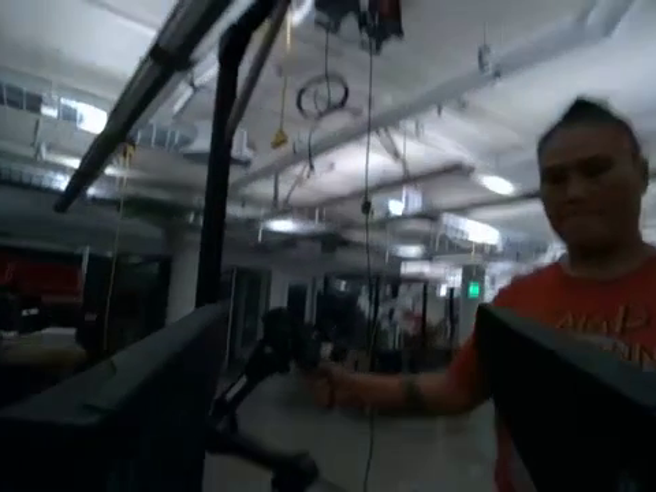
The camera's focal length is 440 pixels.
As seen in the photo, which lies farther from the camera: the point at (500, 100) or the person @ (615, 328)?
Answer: The point at (500, 100), it's more distant.
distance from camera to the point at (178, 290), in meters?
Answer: It's 4.97 meters away.
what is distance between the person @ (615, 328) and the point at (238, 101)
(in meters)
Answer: That's roughly 0.79 meters.
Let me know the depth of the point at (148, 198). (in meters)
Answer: 5.10 meters or so.
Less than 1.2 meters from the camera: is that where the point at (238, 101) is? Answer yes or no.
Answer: Yes
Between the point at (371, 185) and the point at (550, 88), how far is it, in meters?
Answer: I'd say 2.15 meters.
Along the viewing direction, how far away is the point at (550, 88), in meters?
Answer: 3.14 meters or so.
